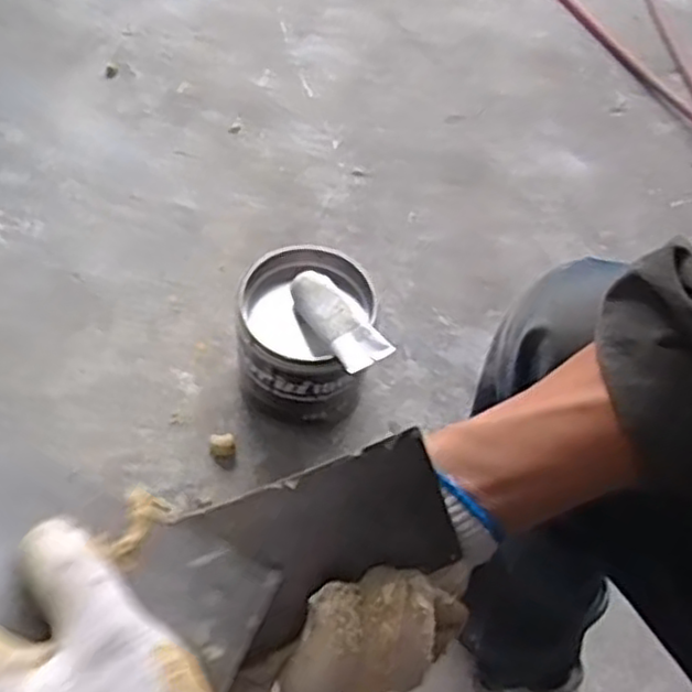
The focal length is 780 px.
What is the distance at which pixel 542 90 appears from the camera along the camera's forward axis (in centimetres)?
122.1

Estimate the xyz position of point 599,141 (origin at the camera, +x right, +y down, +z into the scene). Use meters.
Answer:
(0.382, -0.310, 1.183)

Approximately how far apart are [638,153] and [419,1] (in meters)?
0.450

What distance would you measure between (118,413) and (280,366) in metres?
0.242

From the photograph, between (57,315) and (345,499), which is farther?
(57,315)

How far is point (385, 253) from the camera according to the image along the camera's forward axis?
1.038m

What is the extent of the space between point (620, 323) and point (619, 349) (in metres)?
0.014

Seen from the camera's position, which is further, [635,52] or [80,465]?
[635,52]

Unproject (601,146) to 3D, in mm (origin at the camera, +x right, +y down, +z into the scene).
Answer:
(382, -303, 1180)

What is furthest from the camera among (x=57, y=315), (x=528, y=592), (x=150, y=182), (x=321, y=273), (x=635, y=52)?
(x=635, y=52)

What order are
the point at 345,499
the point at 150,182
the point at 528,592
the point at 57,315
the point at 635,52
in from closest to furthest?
the point at 345,499
the point at 528,592
the point at 57,315
the point at 150,182
the point at 635,52

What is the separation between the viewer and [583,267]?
1.559 ft

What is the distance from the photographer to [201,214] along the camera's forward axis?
41.47 inches

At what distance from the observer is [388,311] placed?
1010 millimetres

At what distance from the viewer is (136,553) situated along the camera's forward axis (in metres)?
0.322

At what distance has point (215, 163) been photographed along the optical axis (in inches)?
43.02

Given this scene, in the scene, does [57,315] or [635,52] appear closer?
[57,315]

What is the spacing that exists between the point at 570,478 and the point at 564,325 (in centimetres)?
9.9

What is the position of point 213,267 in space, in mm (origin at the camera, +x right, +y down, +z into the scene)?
(-175, -105, 1010)

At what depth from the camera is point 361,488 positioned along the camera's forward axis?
1.096 feet

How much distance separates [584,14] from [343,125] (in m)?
0.492

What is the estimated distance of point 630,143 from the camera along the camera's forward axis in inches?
46.67

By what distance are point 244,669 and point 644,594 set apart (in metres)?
0.282
